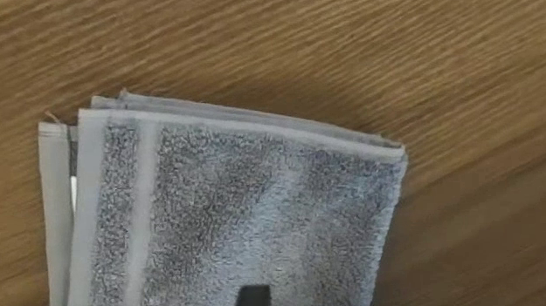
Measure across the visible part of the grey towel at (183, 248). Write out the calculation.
Actual size ≈ 16.0 cm
Endpoints: (74, 236), (376, 271)
Apparent size = √((376 - 74)² + (271 - 236)²) = 304 px
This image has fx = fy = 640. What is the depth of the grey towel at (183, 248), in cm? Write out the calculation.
Distance from the camera = focal length · actual size / apparent size = 640 · 16.0 / 304 = 33.7 cm
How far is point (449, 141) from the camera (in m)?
0.364
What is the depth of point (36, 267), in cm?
34.8
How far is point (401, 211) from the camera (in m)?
0.374
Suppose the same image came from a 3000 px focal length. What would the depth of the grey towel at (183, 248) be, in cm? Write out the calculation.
Distance from the camera = focal length · actual size / apparent size = 3000 · 16.0 / 304 = 157.9 cm
